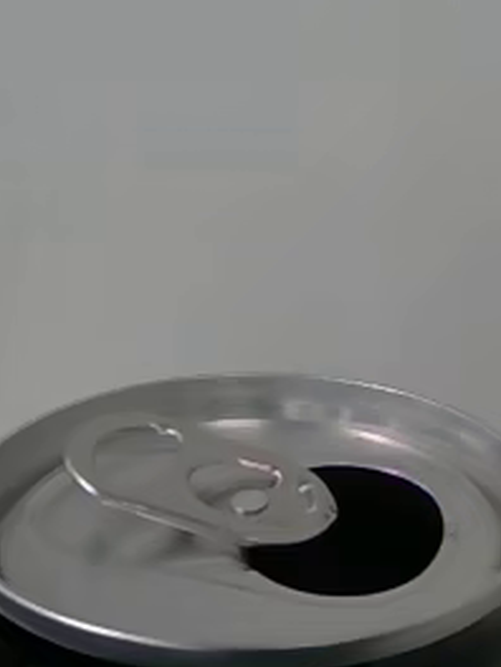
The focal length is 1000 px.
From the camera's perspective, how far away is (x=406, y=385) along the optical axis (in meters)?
0.415

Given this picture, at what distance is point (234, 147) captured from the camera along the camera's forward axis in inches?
18.11

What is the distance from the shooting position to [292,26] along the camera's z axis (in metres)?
0.416

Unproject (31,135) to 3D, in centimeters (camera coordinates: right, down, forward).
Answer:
(-12.7, -11.5, 58.9)

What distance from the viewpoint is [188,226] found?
49.8 centimetres

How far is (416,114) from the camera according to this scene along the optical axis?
0.379 metres

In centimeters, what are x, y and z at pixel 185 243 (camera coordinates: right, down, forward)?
(-3.2, -4.4, 50.3)

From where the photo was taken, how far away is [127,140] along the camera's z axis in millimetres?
519

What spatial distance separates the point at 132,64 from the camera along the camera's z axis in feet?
1.640

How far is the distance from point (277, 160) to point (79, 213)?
0.168 meters

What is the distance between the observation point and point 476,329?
38.1 centimetres

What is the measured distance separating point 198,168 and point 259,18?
0.263 feet

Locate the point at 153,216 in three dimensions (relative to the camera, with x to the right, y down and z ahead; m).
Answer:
(-0.050, -0.059, 0.518)

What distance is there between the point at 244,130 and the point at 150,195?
0.082 m

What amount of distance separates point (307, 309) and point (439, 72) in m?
0.124

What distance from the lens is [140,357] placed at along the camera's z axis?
0.561m
